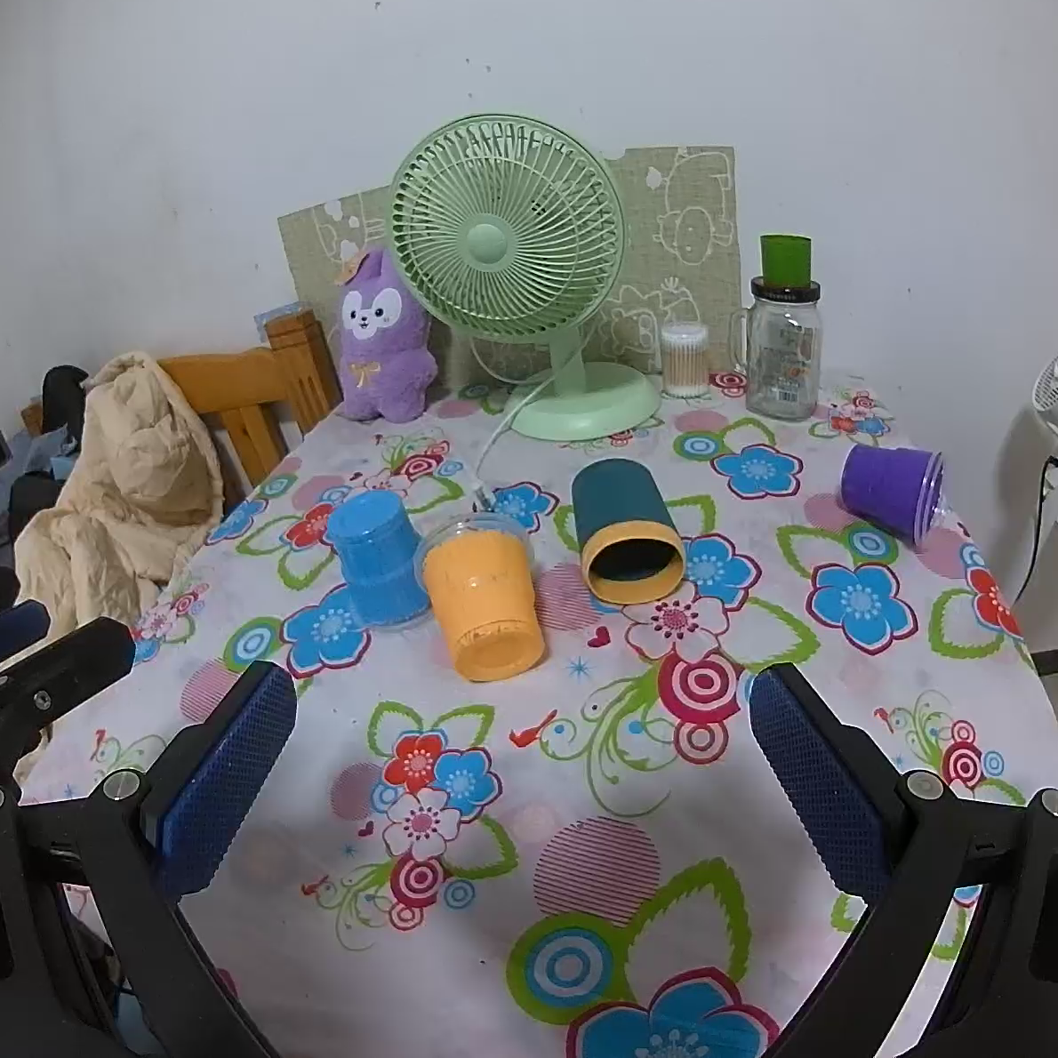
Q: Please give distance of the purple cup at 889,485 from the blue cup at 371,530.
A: About 36.3 centimeters, straight-line.
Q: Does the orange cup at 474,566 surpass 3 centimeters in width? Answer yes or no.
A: Yes
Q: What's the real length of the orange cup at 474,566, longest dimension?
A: 9.9 centimeters.
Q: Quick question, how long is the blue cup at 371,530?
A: close to 9.2 centimeters
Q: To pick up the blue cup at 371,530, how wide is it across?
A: Probably around 5.5 centimeters.
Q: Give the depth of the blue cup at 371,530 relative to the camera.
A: Its depth is about 33.4 centimeters.
